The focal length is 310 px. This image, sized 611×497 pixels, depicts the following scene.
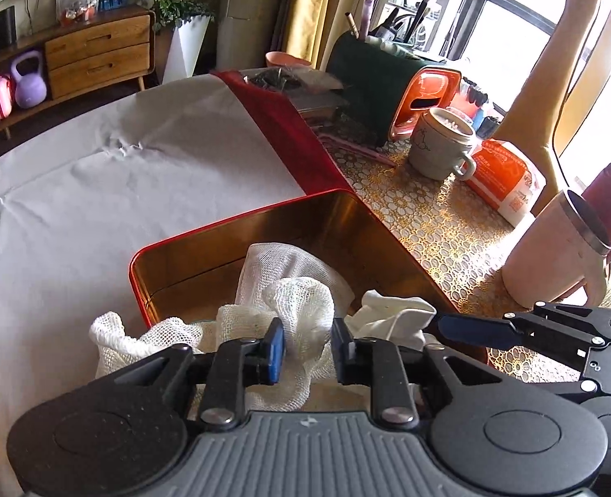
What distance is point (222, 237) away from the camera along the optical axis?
0.205 metres

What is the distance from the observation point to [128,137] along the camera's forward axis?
0.316 m

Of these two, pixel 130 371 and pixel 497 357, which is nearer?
pixel 130 371

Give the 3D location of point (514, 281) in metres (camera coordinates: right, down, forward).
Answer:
(0.236, 0.037, 0.289)

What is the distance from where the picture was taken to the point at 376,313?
15.8cm

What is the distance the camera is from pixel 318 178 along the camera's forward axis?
0.309 meters

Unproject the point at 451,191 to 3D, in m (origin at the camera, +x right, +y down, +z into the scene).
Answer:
(0.207, -0.081, 0.396)

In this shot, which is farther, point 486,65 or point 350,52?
point 486,65

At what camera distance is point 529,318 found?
129 millimetres

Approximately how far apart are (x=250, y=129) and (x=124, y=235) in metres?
0.170

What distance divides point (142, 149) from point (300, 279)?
275 millimetres

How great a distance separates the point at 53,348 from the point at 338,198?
10.10 inches

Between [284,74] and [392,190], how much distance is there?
0.207 metres

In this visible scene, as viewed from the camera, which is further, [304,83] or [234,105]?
[304,83]

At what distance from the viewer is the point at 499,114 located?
1931 mm

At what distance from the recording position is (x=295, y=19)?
1.103m

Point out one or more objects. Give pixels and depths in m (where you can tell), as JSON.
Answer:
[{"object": "red band", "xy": [295, 142]}, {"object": "pale tumbler", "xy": [557, 253], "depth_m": 0.229}, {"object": "orange pack", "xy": [504, 175], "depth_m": 0.374}, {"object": "lidded mug", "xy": [438, 146], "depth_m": 0.353}, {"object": "green-and-orange holder", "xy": [393, 97], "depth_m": 0.339}, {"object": "white mesh cloth", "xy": [286, 274]}]

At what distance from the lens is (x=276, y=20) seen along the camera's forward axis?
1201 mm
